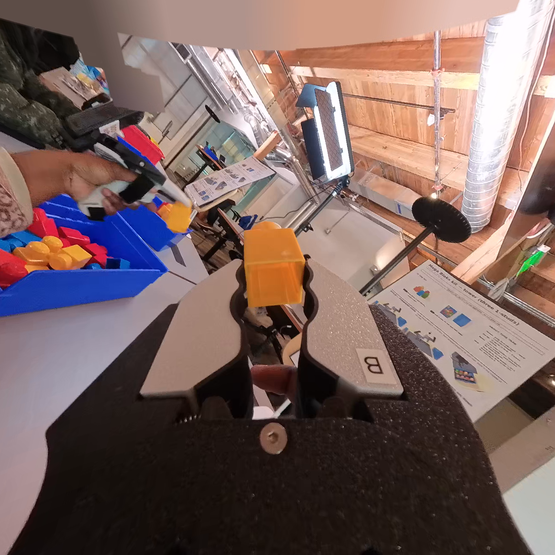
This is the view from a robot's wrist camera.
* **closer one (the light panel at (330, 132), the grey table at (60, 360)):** the grey table
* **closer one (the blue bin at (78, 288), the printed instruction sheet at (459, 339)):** the blue bin
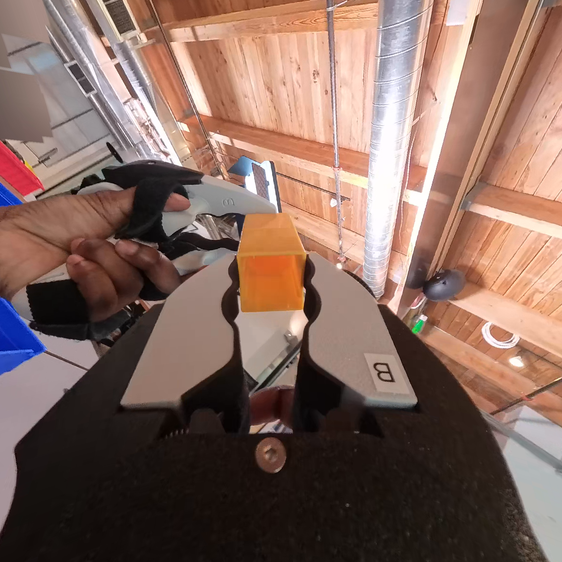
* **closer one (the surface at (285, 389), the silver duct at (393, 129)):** the surface at (285, 389)
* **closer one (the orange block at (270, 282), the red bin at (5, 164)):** the orange block
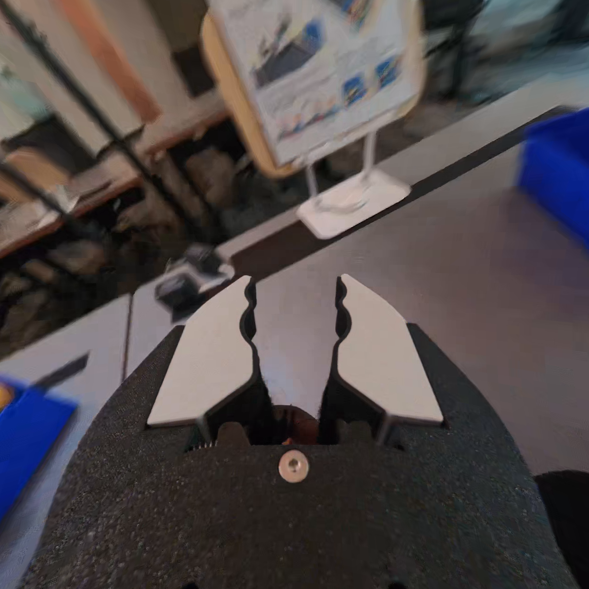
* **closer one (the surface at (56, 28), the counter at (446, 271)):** the counter at (446, 271)
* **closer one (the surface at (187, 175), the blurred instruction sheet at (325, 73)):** the blurred instruction sheet at (325, 73)
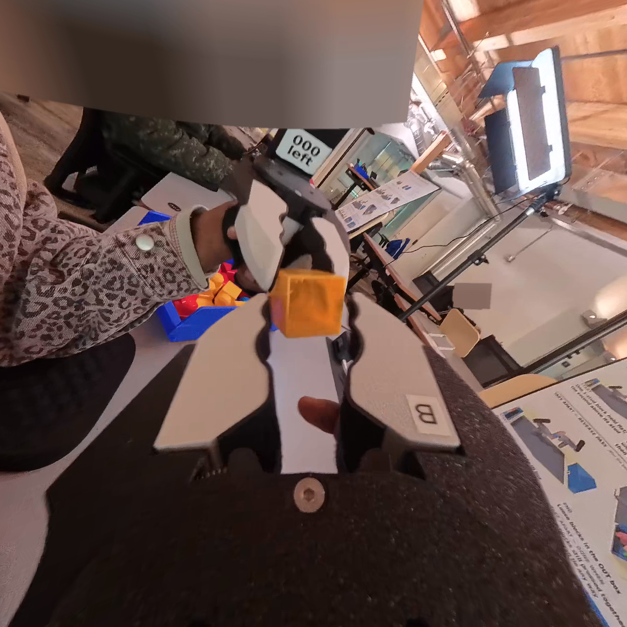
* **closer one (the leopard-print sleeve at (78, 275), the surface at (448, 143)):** the leopard-print sleeve at (78, 275)
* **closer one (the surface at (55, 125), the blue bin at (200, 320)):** the blue bin at (200, 320)
